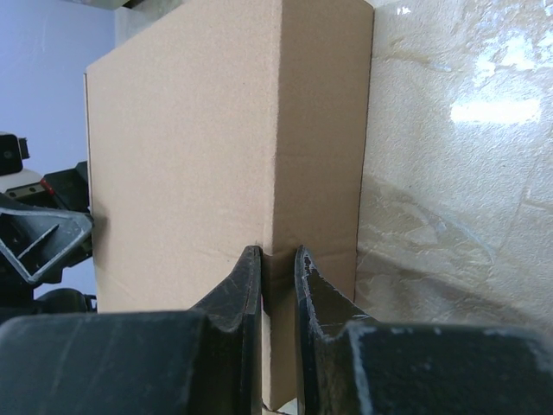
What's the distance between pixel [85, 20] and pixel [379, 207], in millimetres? 750 mm.
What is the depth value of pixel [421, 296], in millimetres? 147 mm.
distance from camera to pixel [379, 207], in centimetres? 16.4 cm.
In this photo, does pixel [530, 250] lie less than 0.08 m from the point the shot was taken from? No.
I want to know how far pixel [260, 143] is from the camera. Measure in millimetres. 135 mm.
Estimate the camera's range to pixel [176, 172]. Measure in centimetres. 19.0 cm.
